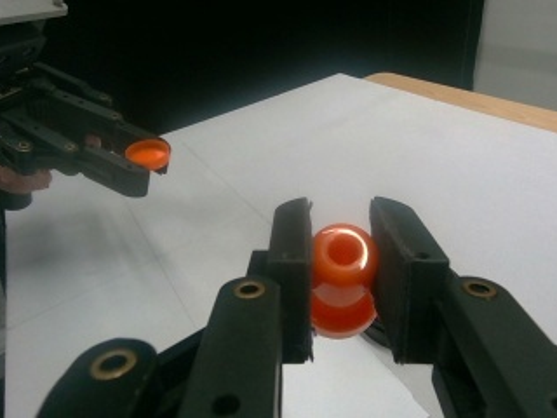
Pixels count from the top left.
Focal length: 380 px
Measure how far the surface at (399, 32) and the surface at (181, 199) are from each other. I need it in centimetres. Round it.
=> 101 centimeters
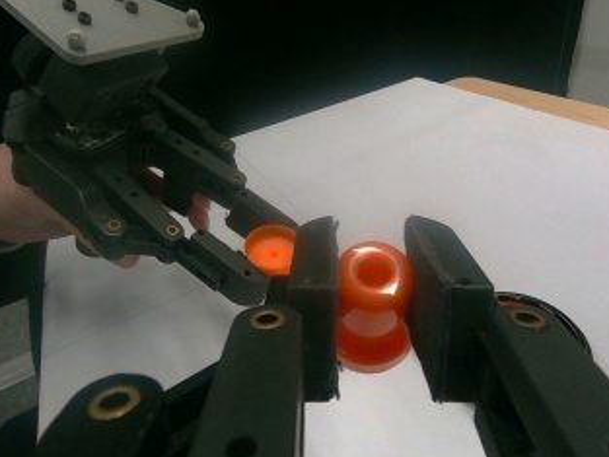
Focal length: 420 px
Measure how far the surface at (323, 43) and the surface at (174, 308) are from each other. I need it in centimetres. Round it.
=> 67 centimeters
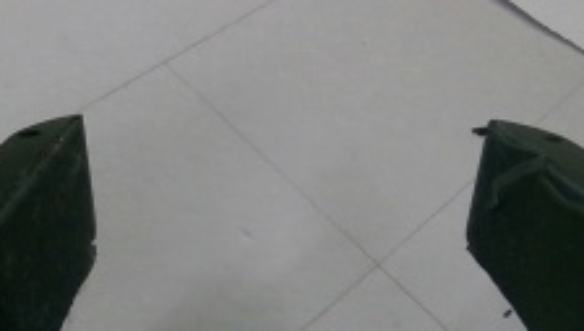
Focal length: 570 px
Measure how far the surface at (267, 74) and the surface at (186, 243) are from each other. I need it in centimetres. Round it.
=> 6 centimeters
